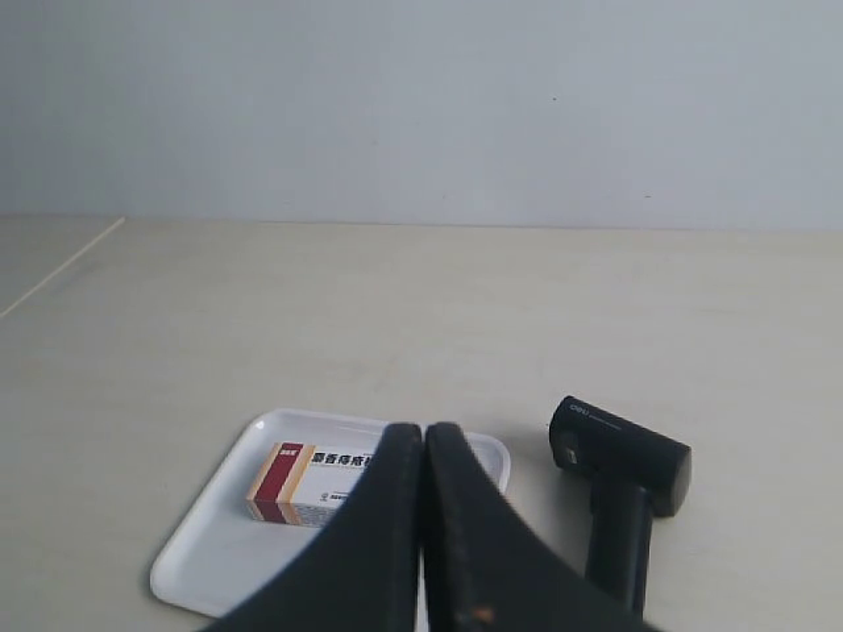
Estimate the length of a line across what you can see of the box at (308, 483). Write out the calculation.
Real size ~ 6.3 cm
Edge pixels: (303, 525), (313, 446)
Size in pixels = sqrt((313 - 303)**2 + (525 - 446)**2) = 80 px
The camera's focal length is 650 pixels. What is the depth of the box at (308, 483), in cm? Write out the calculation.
Depth = focal length * real size / size in pixels = 650 * 6.3 / 80 = 51.2 cm
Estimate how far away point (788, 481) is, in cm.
47.5
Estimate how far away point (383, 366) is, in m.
0.664
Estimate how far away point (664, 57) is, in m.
0.624
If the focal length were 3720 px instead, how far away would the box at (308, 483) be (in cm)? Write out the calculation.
Depth = focal length * real size / size in pixels = 3720 * 6.3 / 80 = 292.9 cm
